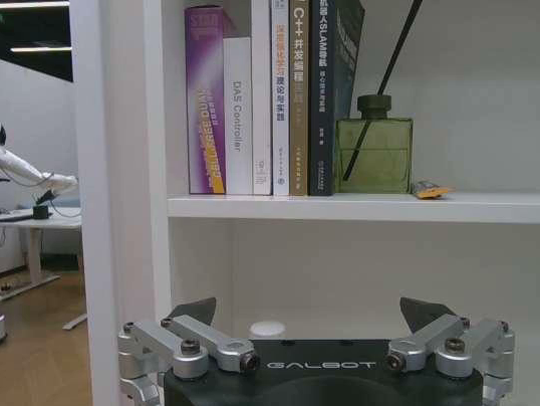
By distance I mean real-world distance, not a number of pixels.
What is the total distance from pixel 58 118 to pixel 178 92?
4323 mm

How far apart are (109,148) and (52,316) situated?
2.687 metres

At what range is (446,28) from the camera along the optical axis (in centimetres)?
55.5

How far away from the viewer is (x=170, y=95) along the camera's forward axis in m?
0.401

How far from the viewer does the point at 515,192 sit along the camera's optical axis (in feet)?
1.749

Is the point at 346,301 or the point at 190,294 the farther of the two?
the point at 346,301

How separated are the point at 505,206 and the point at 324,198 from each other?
0.546ft

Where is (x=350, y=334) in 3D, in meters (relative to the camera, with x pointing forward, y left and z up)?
(0.618, -0.129, -0.209)

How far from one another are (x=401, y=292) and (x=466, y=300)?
0.324 feet

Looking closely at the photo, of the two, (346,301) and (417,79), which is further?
(346,301)

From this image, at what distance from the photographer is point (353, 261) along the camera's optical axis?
61.0 centimetres

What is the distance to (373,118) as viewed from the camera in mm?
470

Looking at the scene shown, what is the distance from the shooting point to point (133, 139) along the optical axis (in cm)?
64.7

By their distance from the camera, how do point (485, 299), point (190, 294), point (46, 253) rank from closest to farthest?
1. point (190, 294)
2. point (485, 299)
3. point (46, 253)

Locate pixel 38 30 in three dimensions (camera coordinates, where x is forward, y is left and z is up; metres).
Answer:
(4.565, 2.589, 1.928)

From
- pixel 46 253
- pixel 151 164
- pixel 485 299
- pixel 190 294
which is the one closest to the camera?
pixel 151 164

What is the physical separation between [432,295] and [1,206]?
3762 millimetres

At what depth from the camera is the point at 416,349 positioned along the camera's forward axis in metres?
0.135

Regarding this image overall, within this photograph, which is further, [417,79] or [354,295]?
[354,295]

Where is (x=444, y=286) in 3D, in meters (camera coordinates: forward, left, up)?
(0.591, -0.268, -0.129)

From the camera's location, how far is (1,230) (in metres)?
3.487

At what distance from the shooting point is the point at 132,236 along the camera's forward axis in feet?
2.182

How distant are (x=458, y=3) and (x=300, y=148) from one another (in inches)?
13.70
